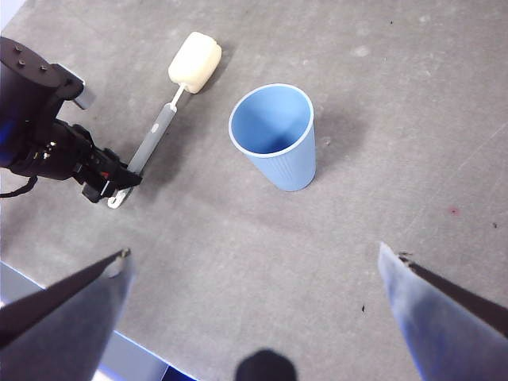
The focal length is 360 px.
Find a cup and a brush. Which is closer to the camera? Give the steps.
Cup: pixel (274, 135), depth ≈ 41.1 cm
Brush: pixel (155, 135), depth ≈ 50.4 cm
Compare the depths: 41.1 < 50.4
Answer: cup
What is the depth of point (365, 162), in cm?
41.2
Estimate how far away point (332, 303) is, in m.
0.36
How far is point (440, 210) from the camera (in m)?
0.37
